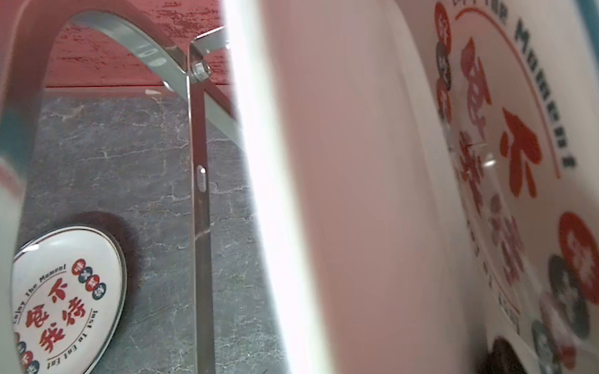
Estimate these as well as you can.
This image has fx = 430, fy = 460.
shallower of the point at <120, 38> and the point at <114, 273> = point at <120, 38>
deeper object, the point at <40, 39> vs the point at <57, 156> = point at <57, 156>
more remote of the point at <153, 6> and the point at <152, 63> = point at <153, 6>
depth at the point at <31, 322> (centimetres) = 65
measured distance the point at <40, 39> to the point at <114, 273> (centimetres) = 51
